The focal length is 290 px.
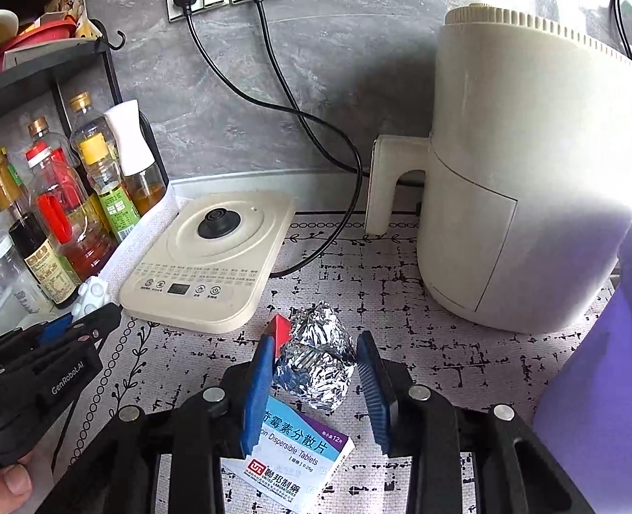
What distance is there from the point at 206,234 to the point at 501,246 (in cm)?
31.1

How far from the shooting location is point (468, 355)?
0.716 feet

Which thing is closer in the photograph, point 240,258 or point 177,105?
point 240,258

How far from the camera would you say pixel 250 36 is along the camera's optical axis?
0.28 meters

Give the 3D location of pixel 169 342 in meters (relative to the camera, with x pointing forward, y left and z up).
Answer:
(0.257, 0.148, -0.086)

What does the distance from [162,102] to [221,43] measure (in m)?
0.13

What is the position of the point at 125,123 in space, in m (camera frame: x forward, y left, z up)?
(0.292, 0.250, 0.179)

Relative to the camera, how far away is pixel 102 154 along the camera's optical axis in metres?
0.28

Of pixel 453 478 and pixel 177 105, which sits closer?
pixel 453 478

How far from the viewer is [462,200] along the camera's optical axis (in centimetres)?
18.4

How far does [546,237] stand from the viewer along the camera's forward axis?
0.15 metres

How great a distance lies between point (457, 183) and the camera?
18.3 centimetres

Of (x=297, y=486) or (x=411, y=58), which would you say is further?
(x=411, y=58)

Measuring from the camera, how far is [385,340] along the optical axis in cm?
24.2

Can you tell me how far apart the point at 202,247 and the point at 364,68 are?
0.29 metres

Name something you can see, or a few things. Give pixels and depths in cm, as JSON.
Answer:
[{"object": "tablet box", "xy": [294, 456], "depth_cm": 15.4}, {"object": "crumpled foil ball", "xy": [316, 364], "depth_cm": 11.9}, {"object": "scrap", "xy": [280, 328], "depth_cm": 22.6}, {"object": "air fryer", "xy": [531, 187], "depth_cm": 14.0}]

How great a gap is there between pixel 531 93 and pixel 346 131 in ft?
0.88

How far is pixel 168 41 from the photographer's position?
0.27 m
